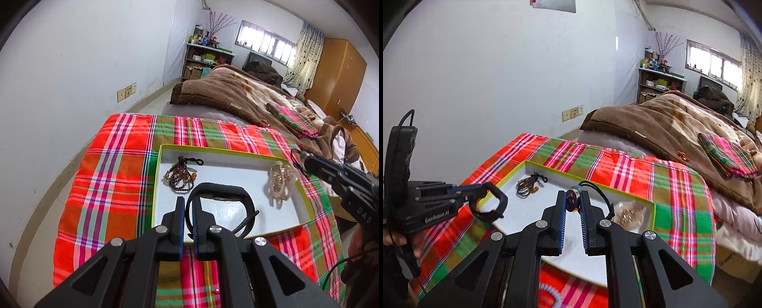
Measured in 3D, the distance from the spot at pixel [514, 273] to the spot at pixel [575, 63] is 1256 mm.
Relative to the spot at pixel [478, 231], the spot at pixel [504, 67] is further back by 464 mm.
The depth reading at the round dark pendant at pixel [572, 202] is 121 mm.
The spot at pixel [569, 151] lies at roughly 370 mm from the camera.
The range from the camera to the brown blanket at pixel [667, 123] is 496 mm.
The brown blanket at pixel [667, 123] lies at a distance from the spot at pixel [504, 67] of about 900 mm.
